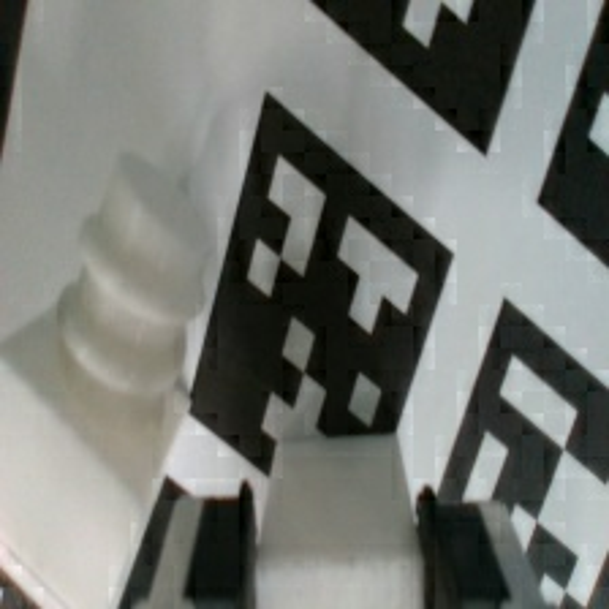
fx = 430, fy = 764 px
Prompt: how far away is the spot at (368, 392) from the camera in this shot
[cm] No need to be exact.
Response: 11 cm

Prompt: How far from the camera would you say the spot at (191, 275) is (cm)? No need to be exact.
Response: 8 cm

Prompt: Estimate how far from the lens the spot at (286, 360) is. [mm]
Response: 106 mm

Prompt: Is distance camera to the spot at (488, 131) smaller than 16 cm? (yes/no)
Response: yes

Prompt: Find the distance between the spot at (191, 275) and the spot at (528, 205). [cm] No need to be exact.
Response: 8 cm

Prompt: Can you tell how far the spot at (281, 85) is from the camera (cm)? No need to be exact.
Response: 10 cm

